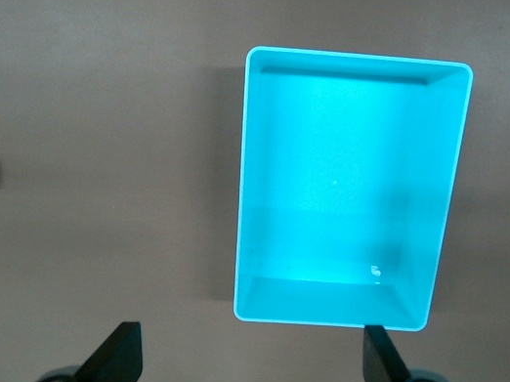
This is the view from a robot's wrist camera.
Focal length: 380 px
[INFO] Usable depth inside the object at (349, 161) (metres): 0.10m
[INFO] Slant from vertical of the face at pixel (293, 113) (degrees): 89°
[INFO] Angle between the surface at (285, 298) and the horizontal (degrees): 88°
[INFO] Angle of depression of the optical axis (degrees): 77°
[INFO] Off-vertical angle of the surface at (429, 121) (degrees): 6°
